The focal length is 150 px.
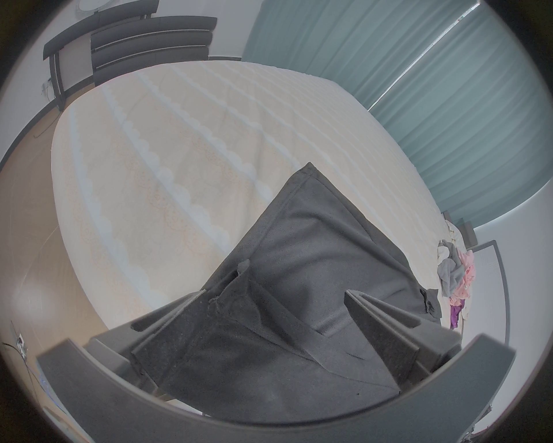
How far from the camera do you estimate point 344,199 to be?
21.4cm

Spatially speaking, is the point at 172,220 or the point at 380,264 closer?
the point at 172,220

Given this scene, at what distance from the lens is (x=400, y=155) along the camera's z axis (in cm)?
67.0

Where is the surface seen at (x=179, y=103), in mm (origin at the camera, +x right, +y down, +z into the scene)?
(-150, -185, 169)

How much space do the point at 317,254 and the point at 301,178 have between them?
10.3 centimetres

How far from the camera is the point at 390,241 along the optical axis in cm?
23.5

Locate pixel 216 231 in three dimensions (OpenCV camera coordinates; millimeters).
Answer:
(-55, 9, 133)

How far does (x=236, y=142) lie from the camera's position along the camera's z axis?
0.180 metres

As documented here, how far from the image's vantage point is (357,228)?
20.2 centimetres

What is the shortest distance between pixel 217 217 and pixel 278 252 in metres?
0.067

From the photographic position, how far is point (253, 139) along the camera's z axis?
19.5cm

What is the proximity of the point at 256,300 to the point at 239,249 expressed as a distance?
0.047m

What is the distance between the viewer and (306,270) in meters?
0.149

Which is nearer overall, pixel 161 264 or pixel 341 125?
pixel 161 264

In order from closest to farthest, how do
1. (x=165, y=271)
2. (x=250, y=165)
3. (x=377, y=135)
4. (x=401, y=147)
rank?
(x=165, y=271), (x=250, y=165), (x=377, y=135), (x=401, y=147)

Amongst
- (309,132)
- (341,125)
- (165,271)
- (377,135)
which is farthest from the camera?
(377,135)

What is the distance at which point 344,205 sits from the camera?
8.25 inches

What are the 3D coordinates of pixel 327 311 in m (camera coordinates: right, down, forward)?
(0.054, 0.095, 0.139)

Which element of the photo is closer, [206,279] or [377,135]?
[206,279]

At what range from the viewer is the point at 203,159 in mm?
152

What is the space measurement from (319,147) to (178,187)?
0.801 feet

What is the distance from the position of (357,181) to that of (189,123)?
0.994ft

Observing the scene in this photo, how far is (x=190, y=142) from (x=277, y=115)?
0.179m
